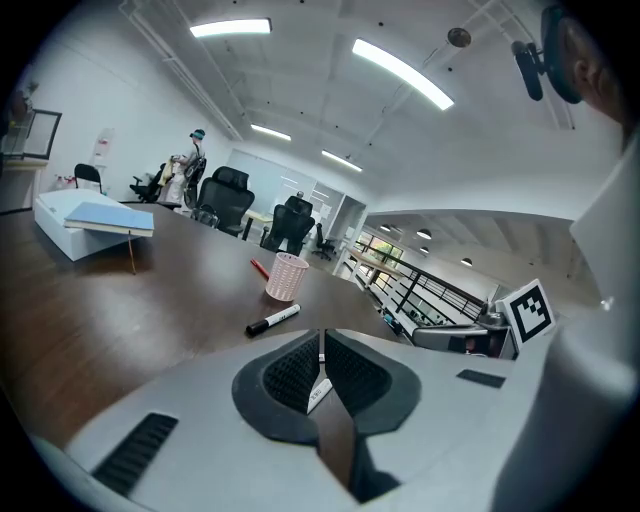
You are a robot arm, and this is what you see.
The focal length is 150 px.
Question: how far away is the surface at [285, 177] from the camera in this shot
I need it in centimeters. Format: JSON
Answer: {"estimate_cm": 475.0}

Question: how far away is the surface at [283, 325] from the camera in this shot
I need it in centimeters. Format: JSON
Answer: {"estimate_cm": 28.2}

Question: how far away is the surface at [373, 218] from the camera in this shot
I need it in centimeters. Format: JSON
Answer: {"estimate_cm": 591.8}

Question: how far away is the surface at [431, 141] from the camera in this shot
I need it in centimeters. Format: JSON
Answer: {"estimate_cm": 241.8}

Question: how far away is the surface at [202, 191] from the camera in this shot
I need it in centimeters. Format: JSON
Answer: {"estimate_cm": 110.2}

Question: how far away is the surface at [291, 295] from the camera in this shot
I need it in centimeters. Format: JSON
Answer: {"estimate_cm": 37.5}

